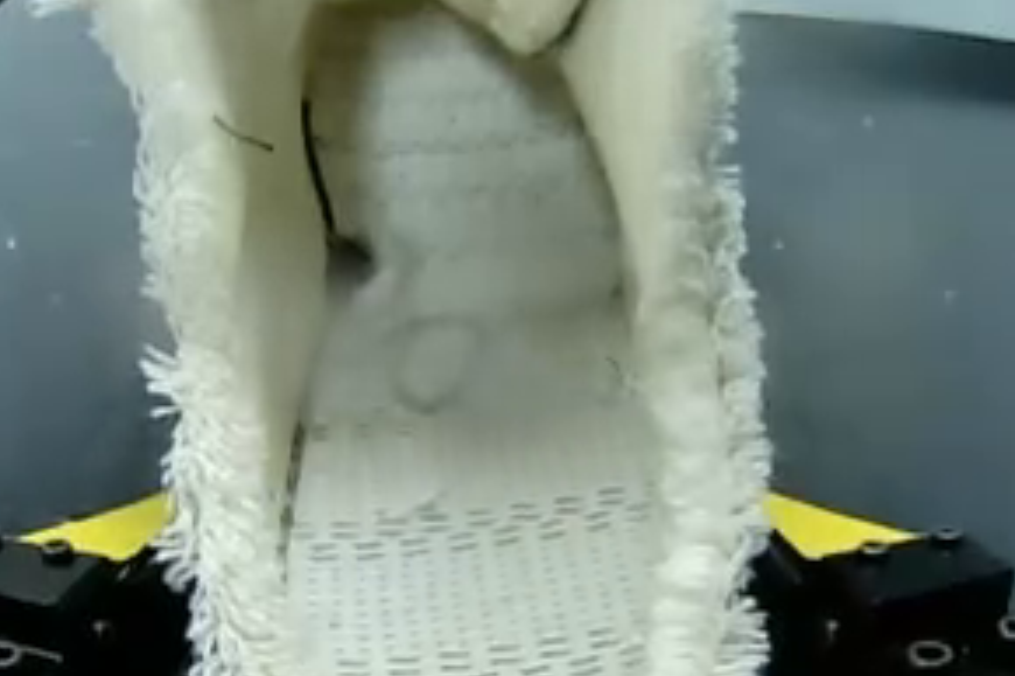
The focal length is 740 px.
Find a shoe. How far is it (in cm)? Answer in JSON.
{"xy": [425, 54], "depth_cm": 16.9}
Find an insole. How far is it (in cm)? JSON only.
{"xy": [474, 513], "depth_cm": 11.4}
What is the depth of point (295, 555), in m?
0.105
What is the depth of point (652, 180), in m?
0.094
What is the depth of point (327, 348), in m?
0.142
